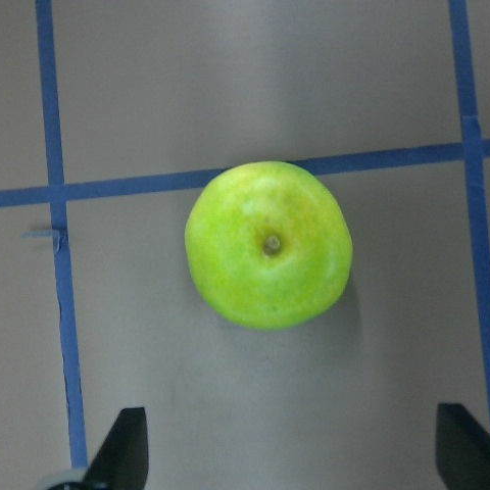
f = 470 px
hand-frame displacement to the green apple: Left by 0 cm, up by 5 cm, forward by 6 cm.
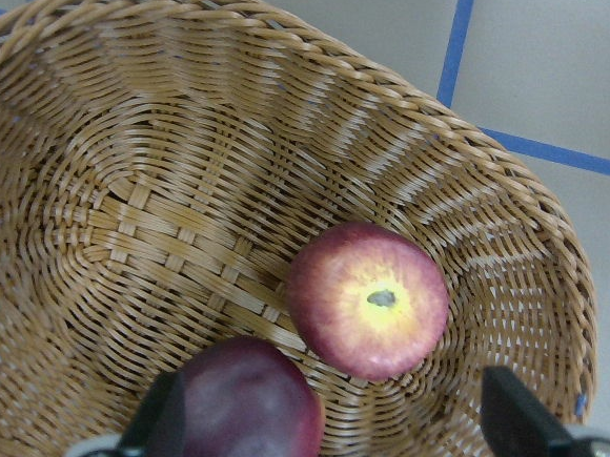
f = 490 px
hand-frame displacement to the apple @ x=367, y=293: Right by 2 cm, up by 1 cm, forward by 6 cm.
